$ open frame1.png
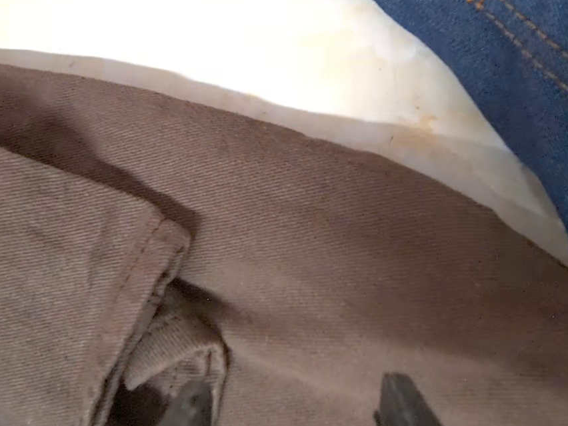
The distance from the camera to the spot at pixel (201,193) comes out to 0.174 metres.
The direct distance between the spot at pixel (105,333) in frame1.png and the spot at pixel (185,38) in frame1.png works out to 0.120 metres.
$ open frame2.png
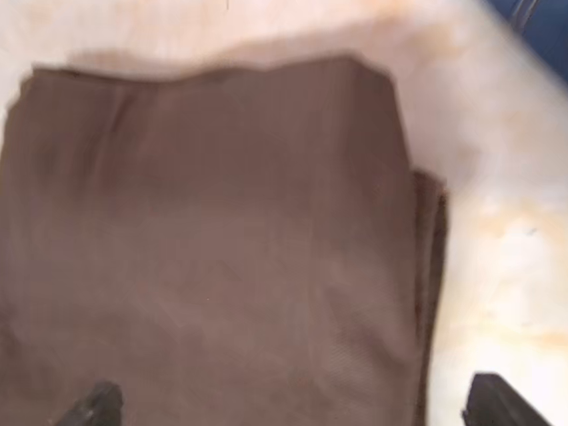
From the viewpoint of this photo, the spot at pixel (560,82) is 0.243 metres away.
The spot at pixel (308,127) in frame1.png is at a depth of 0.184 metres.
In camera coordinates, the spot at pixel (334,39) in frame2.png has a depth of 0.304 metres.
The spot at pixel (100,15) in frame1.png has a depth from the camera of 0.209 metres.
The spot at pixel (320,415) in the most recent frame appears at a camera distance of 0.219 metres.
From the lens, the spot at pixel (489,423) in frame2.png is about 0.090 metres away.
